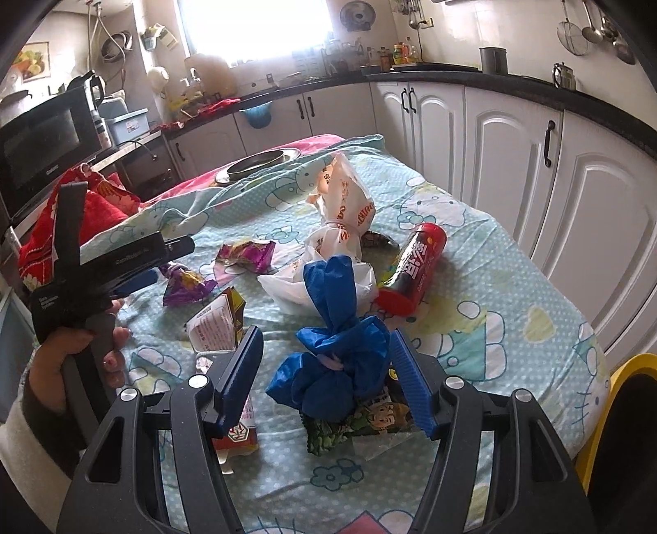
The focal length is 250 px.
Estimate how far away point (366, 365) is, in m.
0.126
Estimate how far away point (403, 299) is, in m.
0.171
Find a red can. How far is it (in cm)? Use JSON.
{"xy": [402, 291], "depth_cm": 17.2}
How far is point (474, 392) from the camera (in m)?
0.067
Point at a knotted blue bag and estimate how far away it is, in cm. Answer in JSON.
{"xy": [322, 383], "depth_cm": 12.3}
